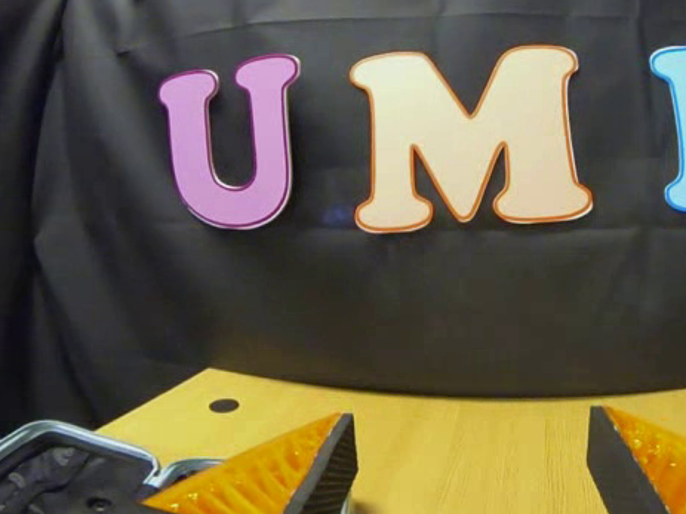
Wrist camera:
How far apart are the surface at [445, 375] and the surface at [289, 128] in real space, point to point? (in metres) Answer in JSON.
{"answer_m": 0.541}
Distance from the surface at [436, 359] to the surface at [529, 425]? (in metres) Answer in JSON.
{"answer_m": 0.203}
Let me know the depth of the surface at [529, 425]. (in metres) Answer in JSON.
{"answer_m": 0.657}
